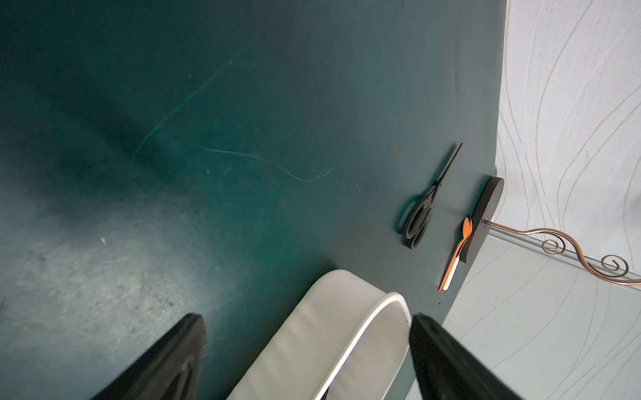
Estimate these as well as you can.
Question: how far is the box at 339,339 from the surface at 517,4 in real life
Answer: approx. 49.7 cm

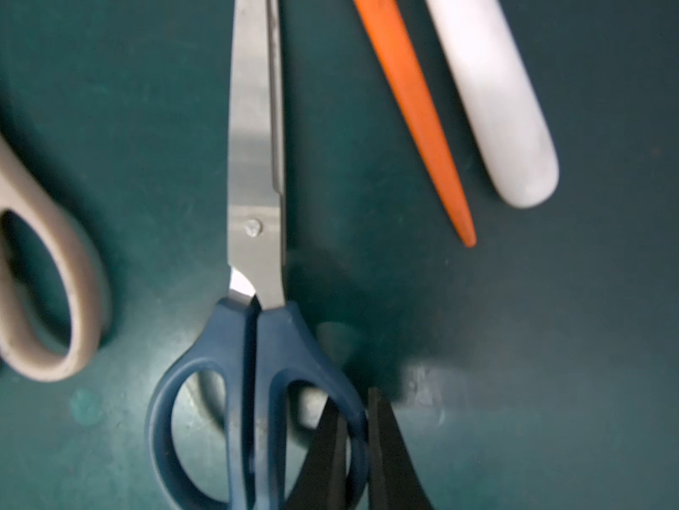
Question: how far is the surface at 628,74 from the blue scissors at 257,265 in real life
Answer: approx. 11.8 cm

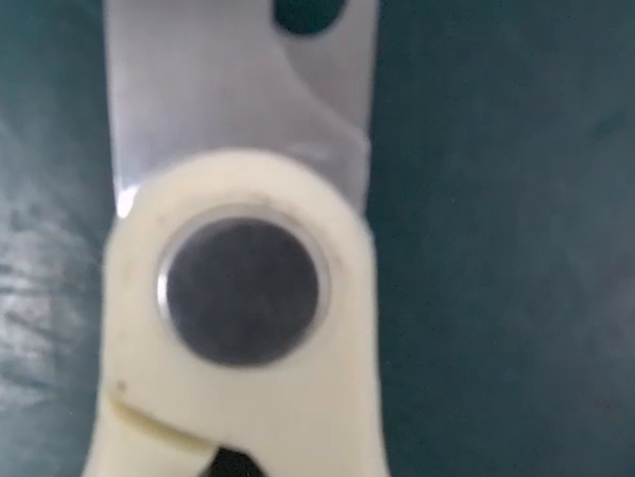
Question: how far is the surface at 477,108 from the surface at 240,71 in real life
Answer: approx. 2.5 cm

